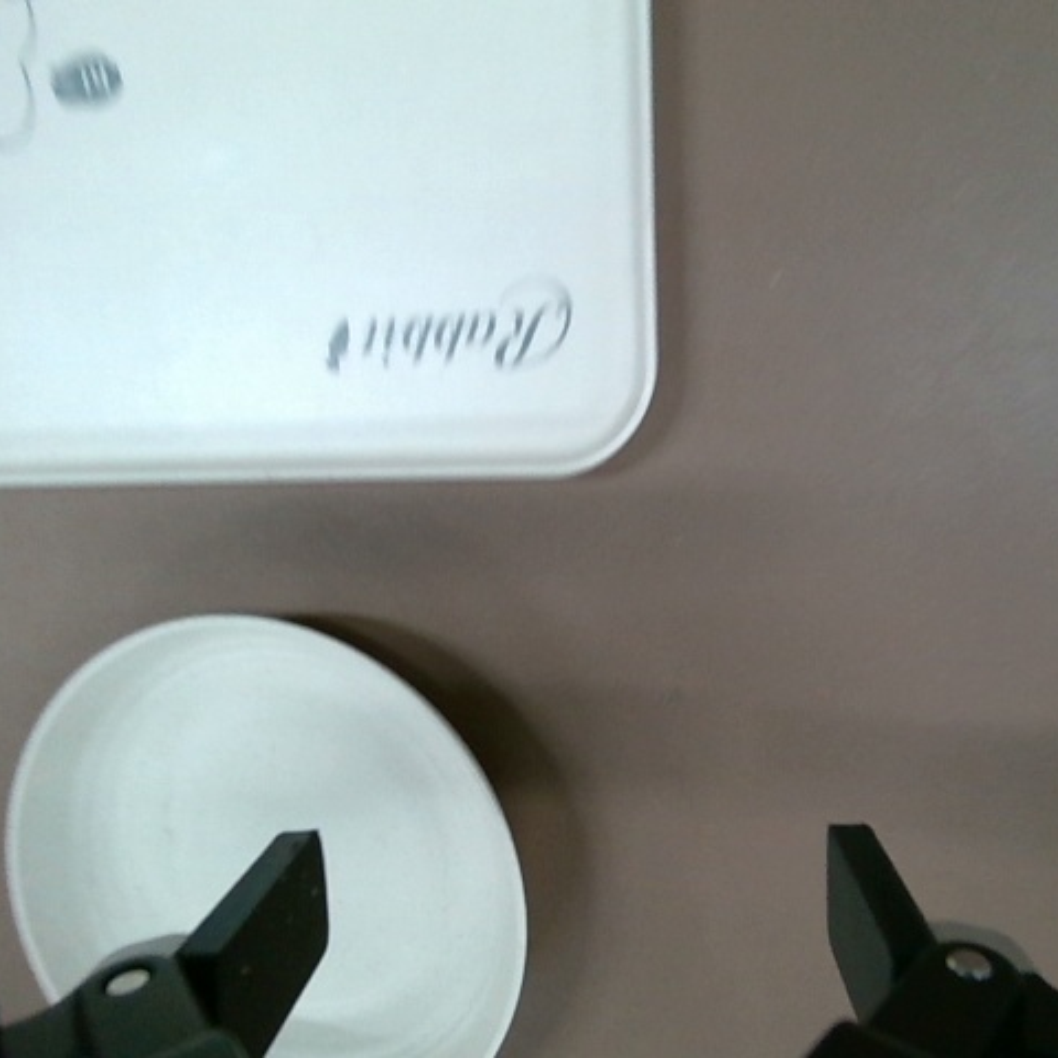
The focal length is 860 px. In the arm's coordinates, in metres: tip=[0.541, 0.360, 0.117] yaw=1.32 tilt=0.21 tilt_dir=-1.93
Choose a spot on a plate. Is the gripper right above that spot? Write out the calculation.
Plate: pixel (208, 814)
Spot straight below the gripper: (672, 682)
Gap right in the image ≈ -0.174 m
Gap up in the image ≈ -0.056 m
Image right, in the arm's axes = (cos(yaw), sin(yaw)) = (cos(1.32), sin(1.32)) = (0.248, 0.969)
Image up, in the arm's axes = (-sin(yaw), cos(yaw)) = (-0.969, 0.248)
Move = gap right · image right + gap up · image up = -0.174 · (0.248, 0.969) + (-0.056) · (-0.969, 0.248) = (0.011, -0.182) m
New position = tip + move = (0.541, 0.360) + (0.011, -0.182) = (0.552, 0.178) m
Length of the move = √(0.011² + (-0.182)²) = 0.182 m
Lined up (within 0.02 m)? 0.182 ≥ 0.02, so no
